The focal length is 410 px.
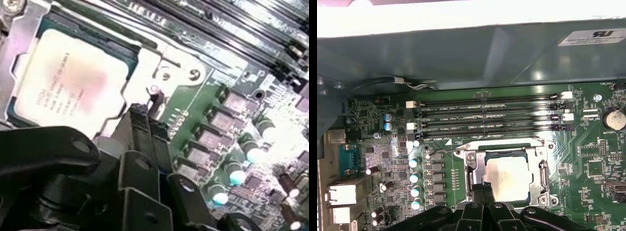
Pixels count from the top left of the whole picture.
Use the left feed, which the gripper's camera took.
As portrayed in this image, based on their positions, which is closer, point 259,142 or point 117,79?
point 117,79

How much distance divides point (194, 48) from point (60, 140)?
90mm

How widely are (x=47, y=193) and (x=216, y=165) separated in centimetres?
12.0

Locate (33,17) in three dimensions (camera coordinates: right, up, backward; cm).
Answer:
(-4.8, 3.9, -16.1)

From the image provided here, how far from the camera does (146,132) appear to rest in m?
0.147

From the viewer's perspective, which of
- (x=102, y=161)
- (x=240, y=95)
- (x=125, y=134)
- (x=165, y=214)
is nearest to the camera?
(x=165, y=214)

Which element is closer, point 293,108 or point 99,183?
point 99,183

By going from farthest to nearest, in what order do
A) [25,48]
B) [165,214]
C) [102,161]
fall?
[25,48] > [102,161] > [165,214]

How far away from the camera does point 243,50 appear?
0.181 m

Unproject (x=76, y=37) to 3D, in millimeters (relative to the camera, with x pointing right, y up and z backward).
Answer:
(-32, 32, -169)

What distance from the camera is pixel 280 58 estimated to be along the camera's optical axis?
18.3 cm

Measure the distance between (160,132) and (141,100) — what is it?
0.103 feet

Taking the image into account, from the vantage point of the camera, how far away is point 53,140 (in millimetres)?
105

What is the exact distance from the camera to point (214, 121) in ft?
0.621

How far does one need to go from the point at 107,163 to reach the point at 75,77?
0.065 m

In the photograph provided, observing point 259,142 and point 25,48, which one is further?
point 259,142

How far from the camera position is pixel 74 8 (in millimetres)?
166

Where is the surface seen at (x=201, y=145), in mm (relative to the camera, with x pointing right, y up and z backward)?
(22, -15, -197)

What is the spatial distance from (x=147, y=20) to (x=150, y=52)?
1.3 centimetres

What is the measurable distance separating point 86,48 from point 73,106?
27mm

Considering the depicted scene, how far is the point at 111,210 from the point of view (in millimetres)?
96

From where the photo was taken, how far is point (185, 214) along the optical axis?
10.6 centimetres

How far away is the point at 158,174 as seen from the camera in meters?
0.121
